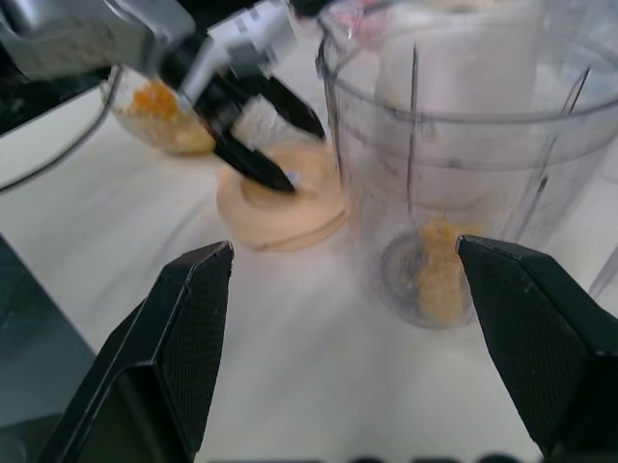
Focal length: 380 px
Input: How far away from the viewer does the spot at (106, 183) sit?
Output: 430 mm
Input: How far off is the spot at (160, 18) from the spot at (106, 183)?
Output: 235 mm
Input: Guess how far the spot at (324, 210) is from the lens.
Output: 329 mm
